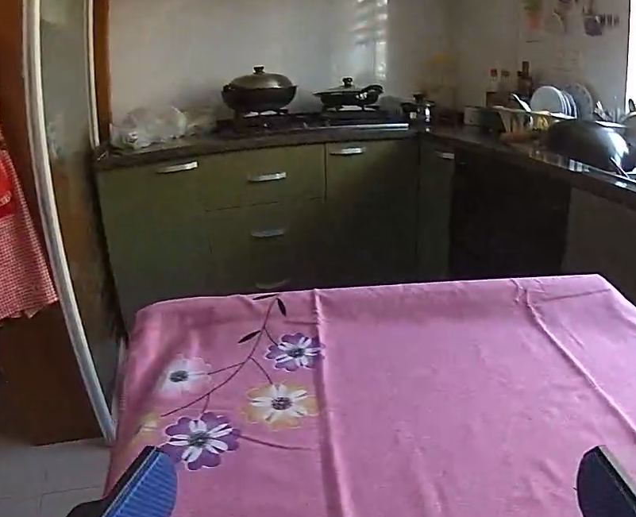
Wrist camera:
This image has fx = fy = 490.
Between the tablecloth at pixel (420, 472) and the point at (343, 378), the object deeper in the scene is the point at (343, 378).
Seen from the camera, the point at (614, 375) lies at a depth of 44 centimeters.
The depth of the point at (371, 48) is 226 centimeters.
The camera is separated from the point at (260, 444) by 39 centimeters.
